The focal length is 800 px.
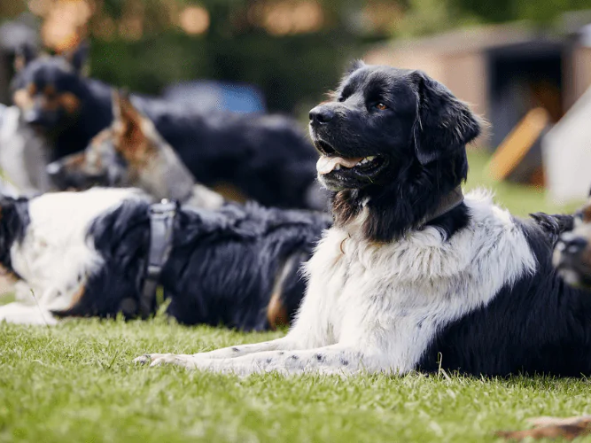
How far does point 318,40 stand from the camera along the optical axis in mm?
31625

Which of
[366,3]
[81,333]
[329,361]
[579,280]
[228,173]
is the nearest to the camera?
[579,280]

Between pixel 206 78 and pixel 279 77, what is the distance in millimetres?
3029

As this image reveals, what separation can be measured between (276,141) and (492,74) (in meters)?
15.6

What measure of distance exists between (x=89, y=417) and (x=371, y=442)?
0.90 meters

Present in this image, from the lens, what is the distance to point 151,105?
27.7 ft

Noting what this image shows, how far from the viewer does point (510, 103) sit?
2339 centimetres

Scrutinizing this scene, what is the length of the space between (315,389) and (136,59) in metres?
26.5

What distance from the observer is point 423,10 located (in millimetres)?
36243

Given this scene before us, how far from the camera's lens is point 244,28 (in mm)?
32209

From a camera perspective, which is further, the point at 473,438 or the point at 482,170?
the point at 482,170

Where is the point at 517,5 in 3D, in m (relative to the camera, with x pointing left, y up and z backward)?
(-9.52, 9.24, -34.36)

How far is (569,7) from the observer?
106ft

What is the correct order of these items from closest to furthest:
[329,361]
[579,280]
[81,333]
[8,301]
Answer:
1. [579,280]
2. [329,361]
3. [81,333]
4. [8,301]

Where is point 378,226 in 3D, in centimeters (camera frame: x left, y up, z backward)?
(-37, -2, -358)

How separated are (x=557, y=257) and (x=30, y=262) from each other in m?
3.54

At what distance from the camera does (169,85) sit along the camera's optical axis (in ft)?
93.7

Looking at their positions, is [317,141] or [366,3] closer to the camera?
[317,141]

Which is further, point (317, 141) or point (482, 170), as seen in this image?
point (482, 170)

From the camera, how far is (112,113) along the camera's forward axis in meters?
8.30

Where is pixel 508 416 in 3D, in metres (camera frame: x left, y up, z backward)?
(-0.76, -0.70, -2.86)

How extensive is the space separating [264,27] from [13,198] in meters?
28.2

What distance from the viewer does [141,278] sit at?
16.1 feet
